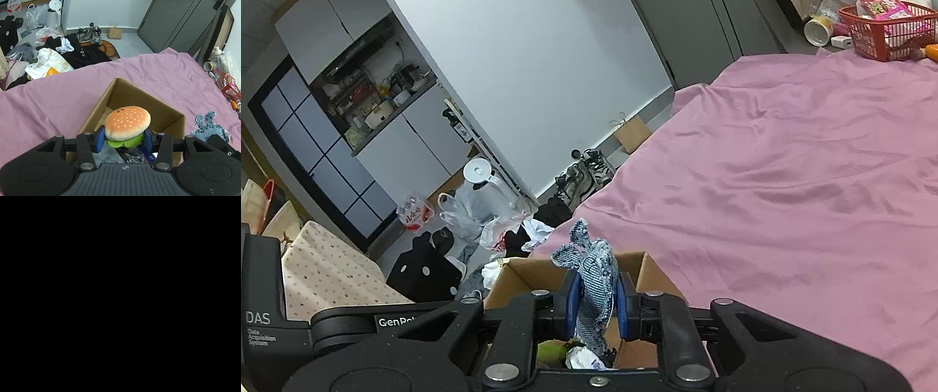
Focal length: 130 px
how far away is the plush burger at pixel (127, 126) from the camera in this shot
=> 12.3 cm.
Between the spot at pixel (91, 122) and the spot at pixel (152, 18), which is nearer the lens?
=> The spot at pixel (91, 122).
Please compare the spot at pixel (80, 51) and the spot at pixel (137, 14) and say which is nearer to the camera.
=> The spot at pixel (80, 51).
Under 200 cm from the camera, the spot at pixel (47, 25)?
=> Yes.
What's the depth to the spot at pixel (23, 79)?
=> 58.7 cm.
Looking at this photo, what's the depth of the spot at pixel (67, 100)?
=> 25.4 cm.
